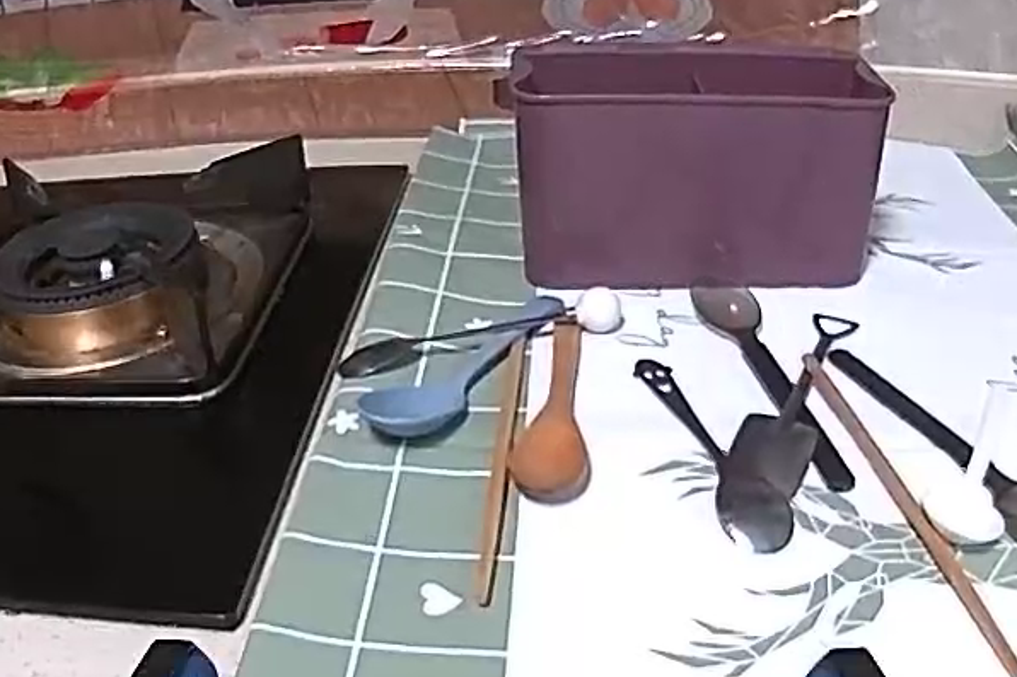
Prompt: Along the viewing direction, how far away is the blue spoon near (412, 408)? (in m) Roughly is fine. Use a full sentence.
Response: Looking through the camera, the blue spoon near (412, 408) is about 0.43 m away.

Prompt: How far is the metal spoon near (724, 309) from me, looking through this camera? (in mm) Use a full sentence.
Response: The camera is separated from the metal spoon near (724, 309) by 513 mm.

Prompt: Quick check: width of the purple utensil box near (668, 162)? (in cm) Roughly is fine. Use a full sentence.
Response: The width of the purple utensil box near (668, 162) is 18 cm.

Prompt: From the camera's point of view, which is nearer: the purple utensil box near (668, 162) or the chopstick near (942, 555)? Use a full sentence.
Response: Of the chopstick near (942, 555) and the purple utensil box near (668, 162), the one nearer the lens is the chopstick.

